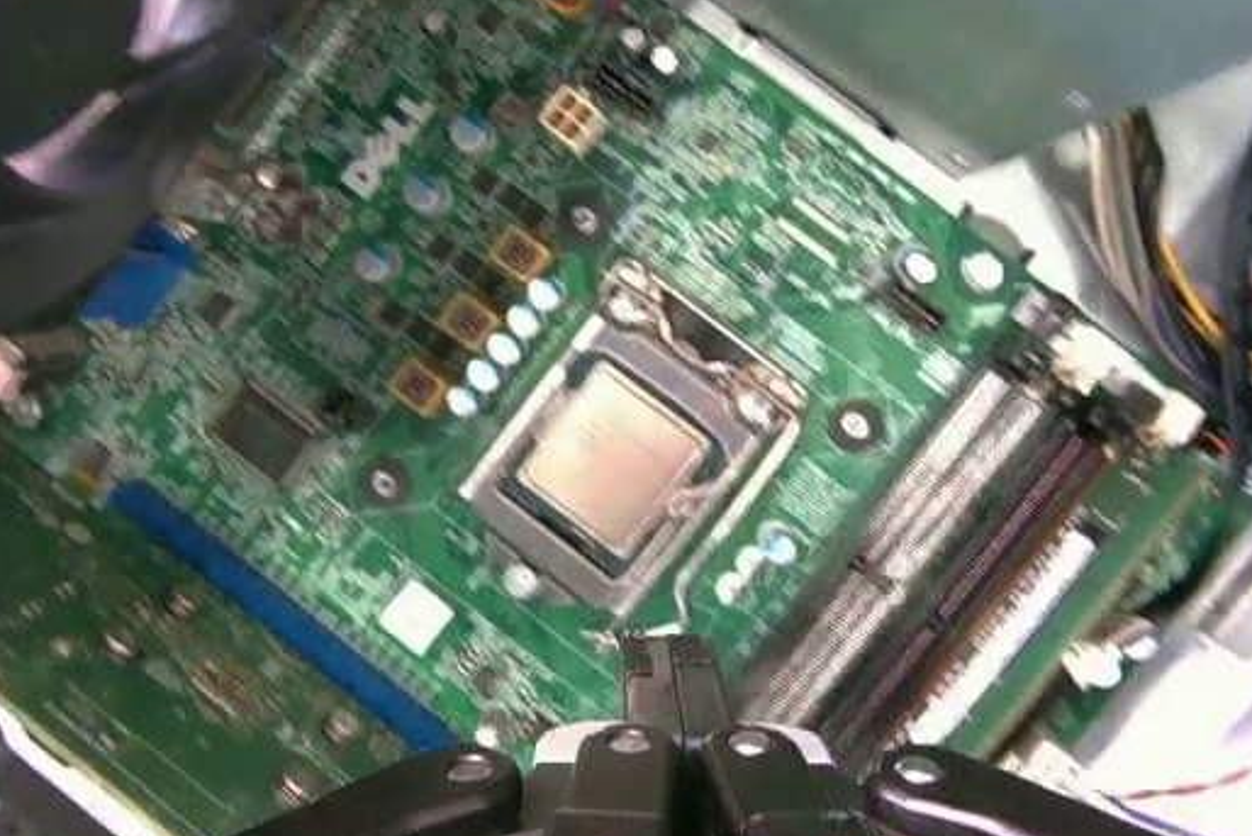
Quick check: the CPU socket wider than 20 millimeters? Return a boolean. True
